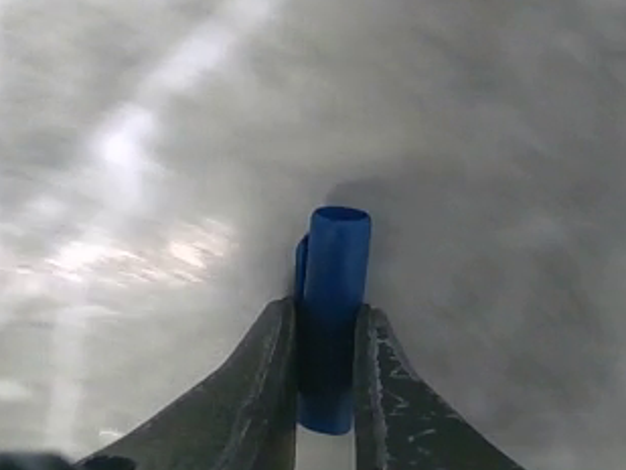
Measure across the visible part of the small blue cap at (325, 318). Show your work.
Physical size ≈ 4.3 cm
Endpoints: (313, 431), (338, 207)
Apparent size = sqrt((338 - 313)^2 + (431 - 207)^2) = 225 px
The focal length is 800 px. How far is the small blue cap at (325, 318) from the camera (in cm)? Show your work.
Depth = focal length * physical size / apparent size = 800 * 4.3 / 225 = 15.3 cm
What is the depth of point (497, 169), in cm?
14.6
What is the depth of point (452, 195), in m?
0.147
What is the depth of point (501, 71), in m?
0.141
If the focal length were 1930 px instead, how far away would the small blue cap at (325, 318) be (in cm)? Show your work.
Depth = focal length * physical size / apparent size = 1930 * 4.3 / 225 = 36.9 cm
